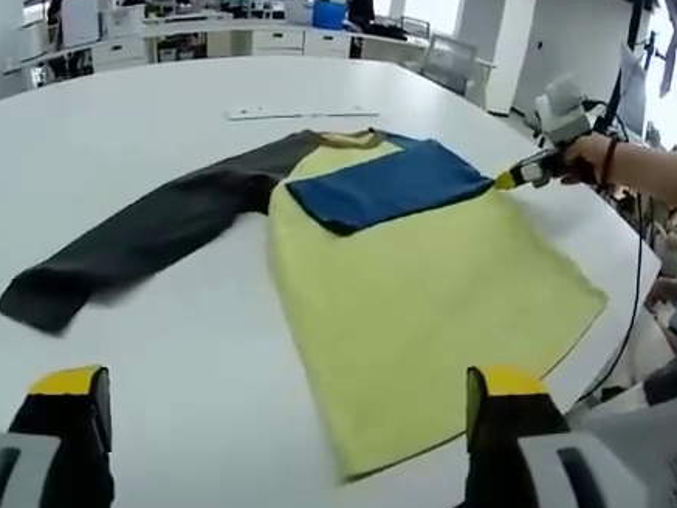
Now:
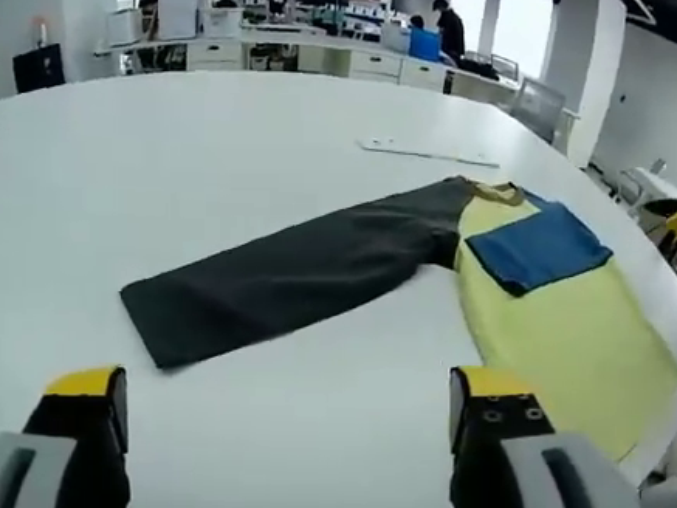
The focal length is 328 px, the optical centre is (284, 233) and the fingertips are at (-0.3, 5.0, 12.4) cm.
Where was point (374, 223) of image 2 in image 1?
[196, 184]
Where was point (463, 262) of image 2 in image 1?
[276, 207]
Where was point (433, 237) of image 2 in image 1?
[247, 188]
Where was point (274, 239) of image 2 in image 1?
[122, 215]
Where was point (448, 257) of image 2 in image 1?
[263, 204]
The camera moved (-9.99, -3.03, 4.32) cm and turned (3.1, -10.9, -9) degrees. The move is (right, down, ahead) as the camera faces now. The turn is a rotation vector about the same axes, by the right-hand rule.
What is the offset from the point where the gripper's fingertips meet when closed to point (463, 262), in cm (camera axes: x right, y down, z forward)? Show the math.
In image 1: (276, 207)
Lens distortion: too large to triangulate
Estimated depth ≈ 28.6 cm
Right of the camera ≈ 17.6 cm
Down from the camera ≈ 2.8 cm
Offset = (right, down, depth) − fingertips = (17.6, 2.8, 28.6) − (-0.3, 5.0, 12.4) = (17.9, -2.2, 16.2) cm
Would the fingertips close on that exact spot? no
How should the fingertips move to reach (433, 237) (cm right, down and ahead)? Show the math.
In image 1: (247, 188)
Lens distortion: too large to triangulate
Estimated depth ≈ 30.7 cm
Right of the camera ≈ 15.0 cm
Down from the camera ≈ 0.4 cm
Offset = (right, down, depth) − fingertips = (15.0, 0.4, 30.7) − (-0.3, 5.0, 12.4) = (15.3, -4.6, 18.3) cm
Would the fingertips close on that exact spot? no
